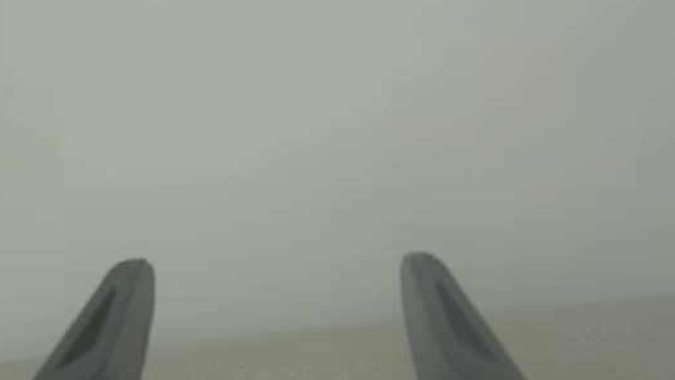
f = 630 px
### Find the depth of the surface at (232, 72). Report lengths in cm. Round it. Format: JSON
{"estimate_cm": 58}

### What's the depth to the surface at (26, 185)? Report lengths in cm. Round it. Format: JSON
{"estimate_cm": 61}

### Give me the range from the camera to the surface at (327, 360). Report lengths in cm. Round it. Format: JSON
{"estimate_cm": 42}

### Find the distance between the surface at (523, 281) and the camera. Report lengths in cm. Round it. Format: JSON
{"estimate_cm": 65}

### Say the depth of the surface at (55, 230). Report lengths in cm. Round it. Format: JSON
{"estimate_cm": 63}

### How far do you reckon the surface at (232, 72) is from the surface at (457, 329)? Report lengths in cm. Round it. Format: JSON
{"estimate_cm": 53}

